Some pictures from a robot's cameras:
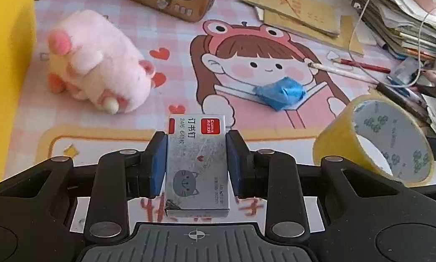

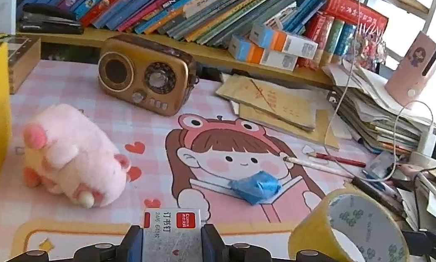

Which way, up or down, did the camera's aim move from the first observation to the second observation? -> up
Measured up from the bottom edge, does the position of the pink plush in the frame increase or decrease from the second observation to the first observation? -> increase
